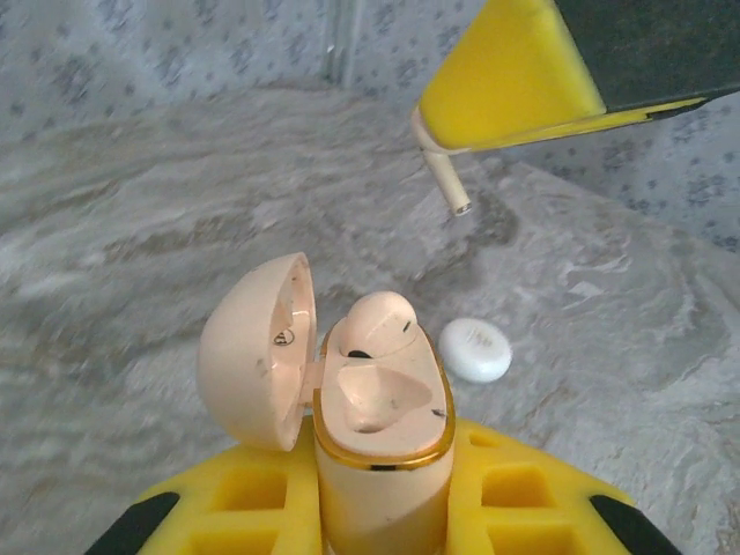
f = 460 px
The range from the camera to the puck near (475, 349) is 12 inches.
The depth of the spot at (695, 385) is 13 inches.
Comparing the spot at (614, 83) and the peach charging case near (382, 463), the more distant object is the spot at (614, 83).
